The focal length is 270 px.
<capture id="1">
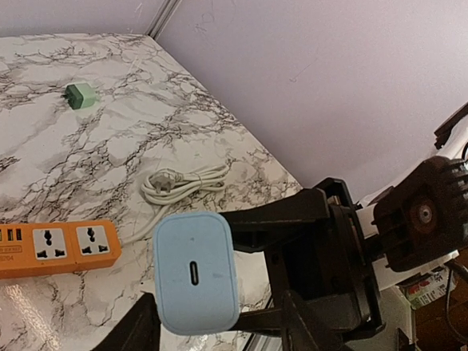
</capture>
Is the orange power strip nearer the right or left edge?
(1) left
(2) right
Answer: 1
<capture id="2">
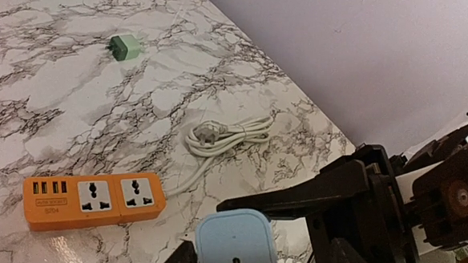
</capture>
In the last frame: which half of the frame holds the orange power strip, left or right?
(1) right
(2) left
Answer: 2
